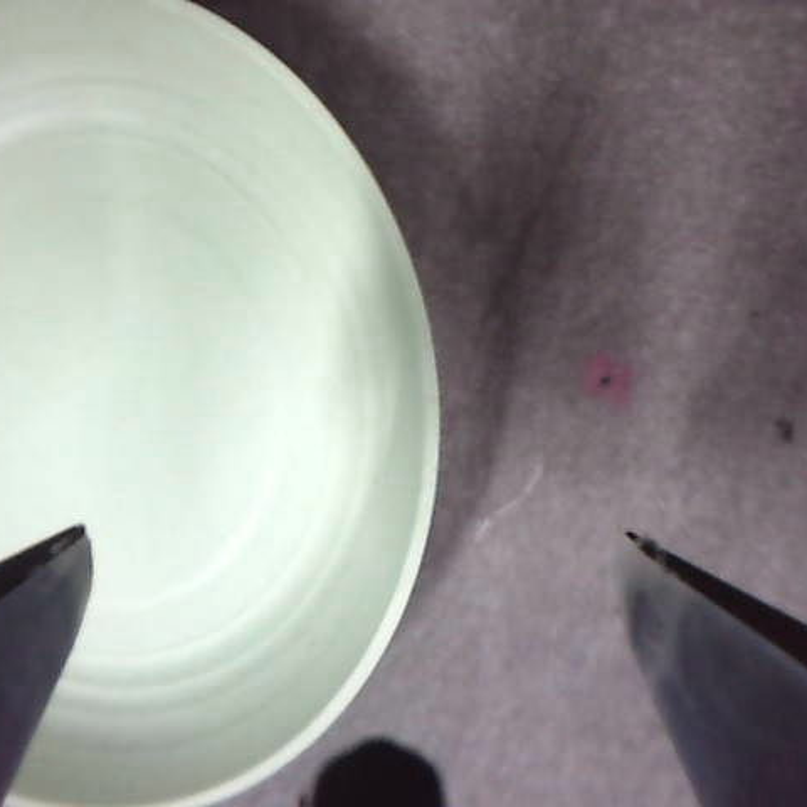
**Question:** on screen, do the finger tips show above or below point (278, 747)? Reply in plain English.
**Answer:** The finger tips appear above point (278, 747) in the image.

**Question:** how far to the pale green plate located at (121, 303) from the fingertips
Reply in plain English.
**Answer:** Straight-line range from the fingertips to the pale green plate located at (121, 303): 4.3 in.

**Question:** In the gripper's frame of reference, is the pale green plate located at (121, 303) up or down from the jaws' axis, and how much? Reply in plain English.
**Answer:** For the arm to point straight at the pale green plate located at (121, 303), its up/down shift in the end effector's frame is 0.9 in up.

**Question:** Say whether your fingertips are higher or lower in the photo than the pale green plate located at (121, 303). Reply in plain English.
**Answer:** The fingertips are lower in the photo.

